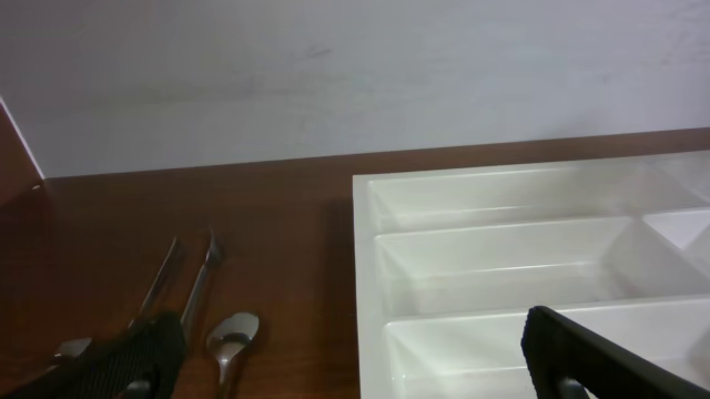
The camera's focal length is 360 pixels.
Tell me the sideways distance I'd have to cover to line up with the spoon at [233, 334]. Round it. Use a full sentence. The horizontal offset in the image from the tool tip to the spoon at [233, 334] is 10 cm left.
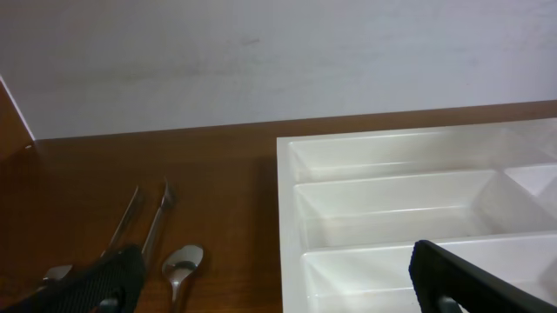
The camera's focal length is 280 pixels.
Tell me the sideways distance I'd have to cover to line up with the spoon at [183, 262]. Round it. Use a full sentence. The horizontal offset in the image from the tool tip to the spoon at [183, 262] is 10 cm left.
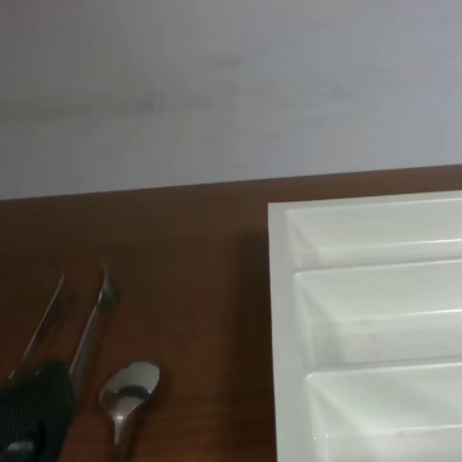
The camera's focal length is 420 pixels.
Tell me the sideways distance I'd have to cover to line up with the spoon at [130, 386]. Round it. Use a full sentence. The horizontal offset in the image from the tool tip to the spoon at [130, 386] is 10 cm left.
